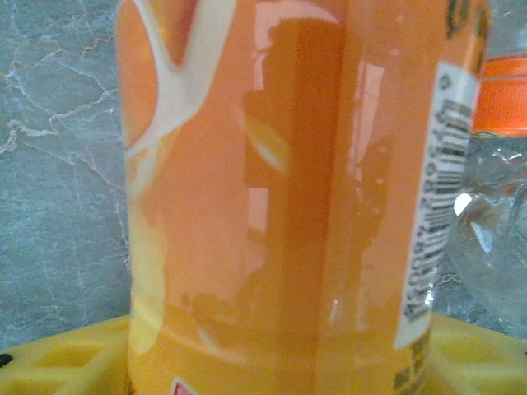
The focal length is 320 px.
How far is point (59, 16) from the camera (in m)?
0.098
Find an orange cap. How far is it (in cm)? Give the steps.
Position in the image: (502, 104)
Edges: (499, 58), (499, 134)
Apparent size = 134 - 58 = 76 px
True size ~ 1.9 cm
Distance = focal length * true size / apparent size = 320 * 1.9 / 76 = 8.0 cm
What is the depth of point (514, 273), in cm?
12.6
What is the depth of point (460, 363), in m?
0.060
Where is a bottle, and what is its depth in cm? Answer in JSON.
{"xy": [293, 127], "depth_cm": 4.9}
